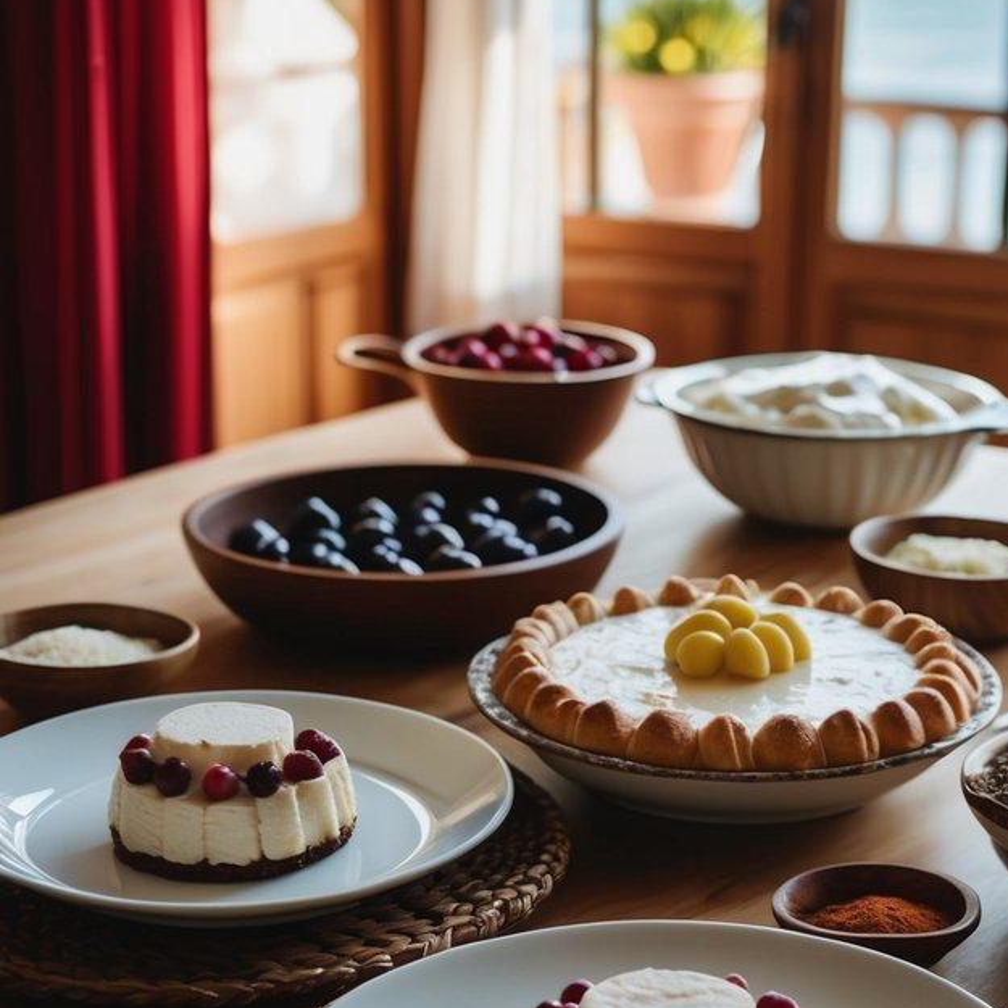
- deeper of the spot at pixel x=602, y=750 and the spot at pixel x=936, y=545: The spot at pixel x=936, y=545.
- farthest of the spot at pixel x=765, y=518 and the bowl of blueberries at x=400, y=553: The spot at pixel x=765, y=518.
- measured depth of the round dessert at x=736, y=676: 1.43 m.
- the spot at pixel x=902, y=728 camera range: 1.36 m.
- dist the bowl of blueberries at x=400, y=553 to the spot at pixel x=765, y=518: 0.37 m.
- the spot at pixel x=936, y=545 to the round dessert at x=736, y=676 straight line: 0.36 m.
